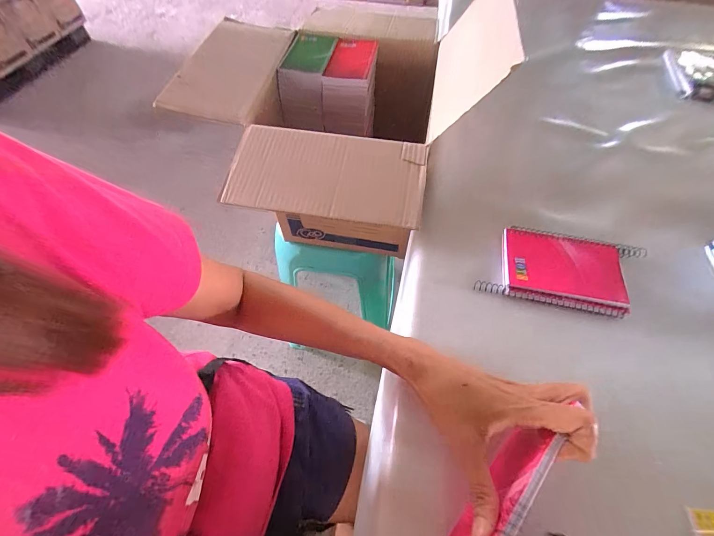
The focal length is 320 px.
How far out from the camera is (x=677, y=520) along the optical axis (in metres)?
0.278

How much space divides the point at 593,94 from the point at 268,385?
0.725m

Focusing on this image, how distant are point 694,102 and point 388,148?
544 millimetres

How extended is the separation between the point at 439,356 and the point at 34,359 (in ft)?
0.855

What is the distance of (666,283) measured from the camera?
36.7 centimetres

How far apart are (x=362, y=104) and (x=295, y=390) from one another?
1.609 ft

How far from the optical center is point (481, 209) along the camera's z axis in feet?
1.464

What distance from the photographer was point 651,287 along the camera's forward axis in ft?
1.191

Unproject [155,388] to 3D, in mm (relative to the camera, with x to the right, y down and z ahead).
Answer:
(-135, 81, 211)

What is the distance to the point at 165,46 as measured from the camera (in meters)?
2.037

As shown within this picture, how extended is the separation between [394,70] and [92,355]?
67.3cm

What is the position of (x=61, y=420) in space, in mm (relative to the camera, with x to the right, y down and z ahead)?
(-148, 76, 158)

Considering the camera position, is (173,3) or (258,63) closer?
(258,63)

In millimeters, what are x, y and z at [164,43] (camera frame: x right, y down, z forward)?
(-1229, -1436, 2020)

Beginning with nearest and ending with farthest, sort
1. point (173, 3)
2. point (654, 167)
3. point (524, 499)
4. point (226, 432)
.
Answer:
point (524, 499) < point (226, 432) < point (654, 167) < point (173, 3)

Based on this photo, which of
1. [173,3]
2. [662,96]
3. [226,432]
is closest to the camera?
[226,432]

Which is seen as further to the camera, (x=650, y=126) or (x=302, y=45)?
(x=302, y=45)

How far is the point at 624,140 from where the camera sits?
0.480 meters

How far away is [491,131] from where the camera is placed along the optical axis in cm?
41.9

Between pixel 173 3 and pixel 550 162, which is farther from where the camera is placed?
pixel 173 3

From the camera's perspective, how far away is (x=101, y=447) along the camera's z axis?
0.590ft

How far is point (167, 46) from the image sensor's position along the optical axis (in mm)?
2032

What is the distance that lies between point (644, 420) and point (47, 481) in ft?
1.498
